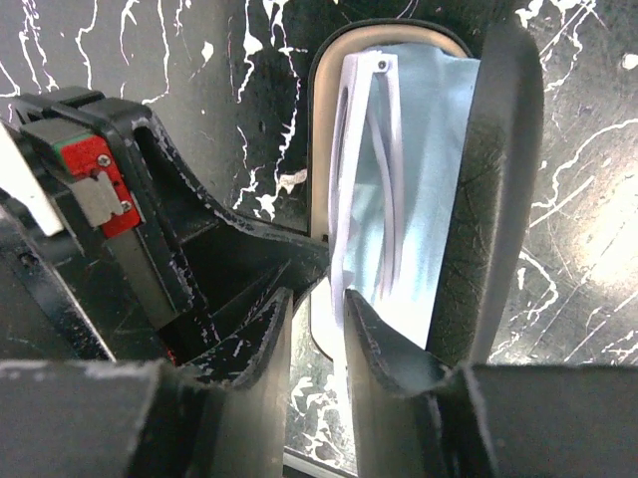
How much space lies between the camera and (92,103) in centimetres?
8.8

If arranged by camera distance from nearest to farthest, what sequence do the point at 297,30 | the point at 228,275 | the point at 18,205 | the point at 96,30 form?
the point at 18,205 < the point at 228,275 < the point at 297,30 < the point at 96,30

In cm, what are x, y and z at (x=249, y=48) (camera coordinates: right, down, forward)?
(-3.0, -8.0, 15.9)

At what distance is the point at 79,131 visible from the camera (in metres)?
0.074

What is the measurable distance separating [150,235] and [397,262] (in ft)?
0.288

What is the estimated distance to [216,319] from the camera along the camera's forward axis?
0.126 m

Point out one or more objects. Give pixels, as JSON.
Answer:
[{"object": "case", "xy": [498, 199]}, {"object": "sunglasses", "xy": [345, 148]}, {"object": "cloth", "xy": [429, 129]}]

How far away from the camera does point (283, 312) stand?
0.376ft

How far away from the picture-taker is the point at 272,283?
14.7 cm

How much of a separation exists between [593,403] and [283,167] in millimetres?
163

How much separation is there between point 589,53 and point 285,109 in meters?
0.111

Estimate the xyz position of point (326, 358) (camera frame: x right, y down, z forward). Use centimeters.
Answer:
(0.2, 6.9, 23.4)

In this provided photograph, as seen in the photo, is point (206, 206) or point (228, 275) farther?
point (228, 275)

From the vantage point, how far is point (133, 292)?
0.084m

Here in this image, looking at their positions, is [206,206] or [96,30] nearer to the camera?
[206,206]

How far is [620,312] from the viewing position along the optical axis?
0.546 feet

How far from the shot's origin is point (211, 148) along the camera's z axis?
0.186 m

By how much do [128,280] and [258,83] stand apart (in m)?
0.113
